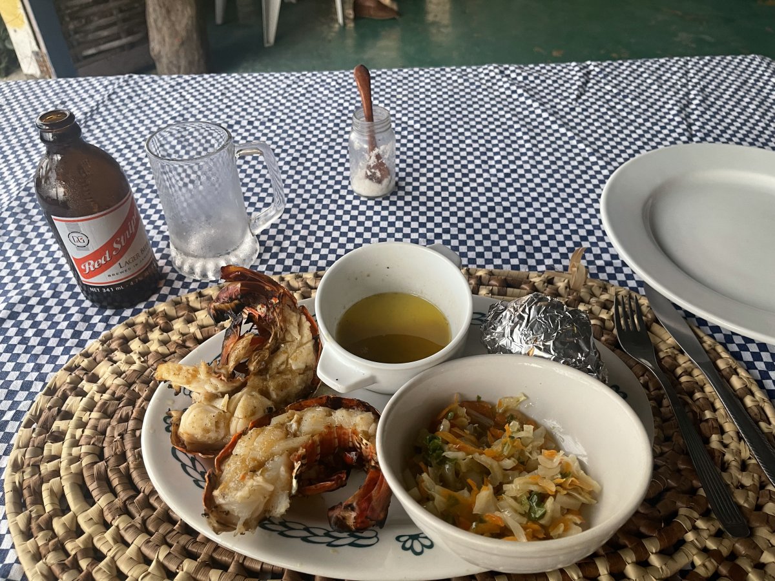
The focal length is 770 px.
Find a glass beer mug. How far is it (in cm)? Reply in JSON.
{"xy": [209, 197], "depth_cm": 58.8}
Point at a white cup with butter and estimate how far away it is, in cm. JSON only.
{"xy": [391, 314], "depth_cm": 51.6}
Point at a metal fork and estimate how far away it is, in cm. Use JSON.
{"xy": [693, 440], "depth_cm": 45.3}
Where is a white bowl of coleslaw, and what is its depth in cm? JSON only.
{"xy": [514, 459], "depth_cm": 41.5}
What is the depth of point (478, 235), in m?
0.655
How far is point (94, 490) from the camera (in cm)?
44.1
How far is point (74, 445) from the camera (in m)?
0.464
